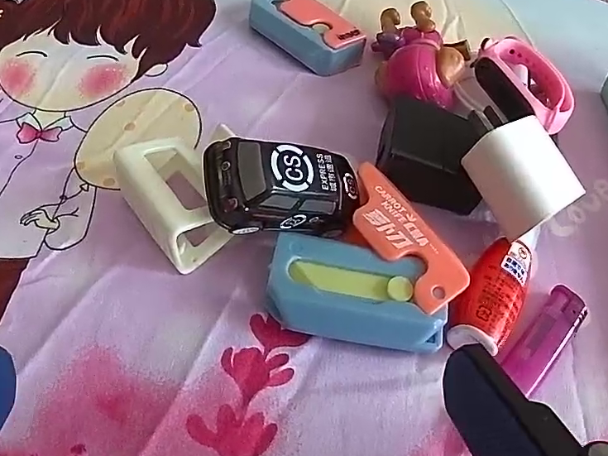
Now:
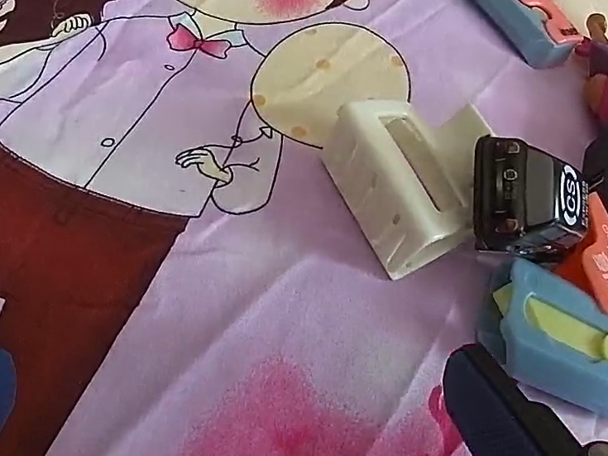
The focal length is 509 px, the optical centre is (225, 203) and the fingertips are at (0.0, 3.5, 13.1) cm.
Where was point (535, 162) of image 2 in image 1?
[244, 150]
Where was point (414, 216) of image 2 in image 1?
[165, 218]
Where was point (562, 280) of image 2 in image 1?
[335, 241]
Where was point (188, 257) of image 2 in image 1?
[30, 285]
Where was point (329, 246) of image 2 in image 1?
[131, 258]
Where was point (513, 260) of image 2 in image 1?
[278, 235]
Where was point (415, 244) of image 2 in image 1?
[172, 239]
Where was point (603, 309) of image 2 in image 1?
[382, 257]
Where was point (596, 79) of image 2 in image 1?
[382, 67]
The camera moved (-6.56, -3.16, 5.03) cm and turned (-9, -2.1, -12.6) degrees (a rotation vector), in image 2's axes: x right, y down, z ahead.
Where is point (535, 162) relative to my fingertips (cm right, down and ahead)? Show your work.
Match in image 1: (244, 150)
Lens distortion: too large to triangulate
Estimated depth: about 12.1 cm
Right of the camera: about 8.5 cm
Down from the camera: about -1.1 cm
Offset = (right, down, depth) - fingertips = (8.5, -1.1, 12.1) - (0.0, 3.5, 13.1) = (8.5, -4.6, -1.0) cm
If I closed now, would that point be between the fingertips? no
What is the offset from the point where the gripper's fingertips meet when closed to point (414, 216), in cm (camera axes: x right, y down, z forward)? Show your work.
Match in image 1: (165, 218)
Lens distortion: small
Without the rotation = (165, 218) rotated by (9, 2.1, 12.6) degrees = (190, 127)
Shift in x = 190 - 414 = -224 px
Pixels from centre = 190 - 225 = -35 px
Depth = (focal length * move right - pixels from centre * move ahead) / shift = (509 * (-6.56) - (-35) * 5.03) / (-224) = (-3339.04 - (-176.05)) / (-224) = -3162.99 / (-224) = 14.1 cm
Right of the camera: about 5.5 cm
Down from the camera: about 0.4 cm
Offset = (right, down, depth) - fingertips = (5.5, 0.4, 14.1) - (0.0, 3.5, 13.1) = (5.5, -3.1, 1.0) cm
If I closed now, would that point be between the fingertips? no
